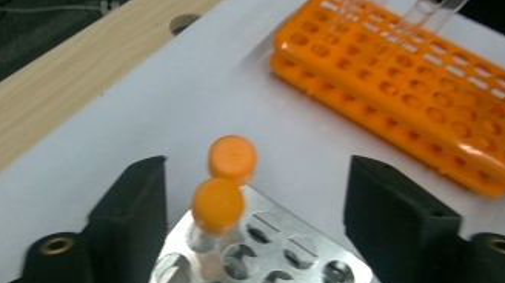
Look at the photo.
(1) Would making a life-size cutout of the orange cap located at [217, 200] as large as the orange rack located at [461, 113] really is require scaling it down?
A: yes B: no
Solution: B: no
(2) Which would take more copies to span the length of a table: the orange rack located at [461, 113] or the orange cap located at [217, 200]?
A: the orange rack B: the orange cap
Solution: B: the orange cap
